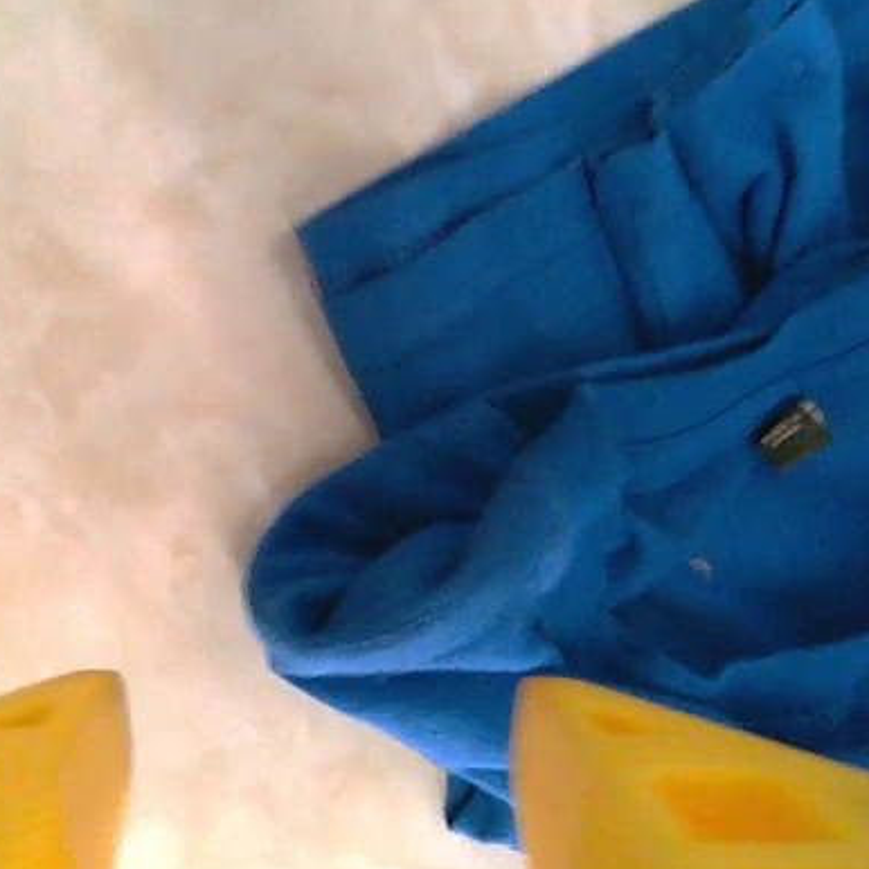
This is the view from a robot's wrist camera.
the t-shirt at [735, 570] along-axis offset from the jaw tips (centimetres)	10
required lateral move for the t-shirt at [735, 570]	right
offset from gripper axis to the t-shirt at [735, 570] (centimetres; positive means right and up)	10, -6
